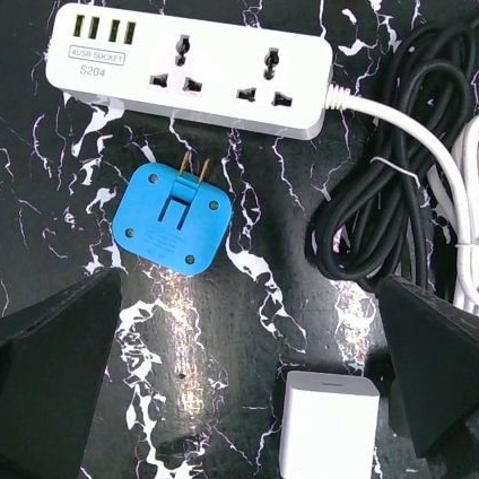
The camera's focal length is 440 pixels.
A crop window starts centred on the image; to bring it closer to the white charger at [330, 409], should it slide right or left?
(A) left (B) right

B

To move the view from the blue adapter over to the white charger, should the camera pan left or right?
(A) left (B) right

B

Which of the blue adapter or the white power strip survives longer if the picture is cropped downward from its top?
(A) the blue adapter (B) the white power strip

A

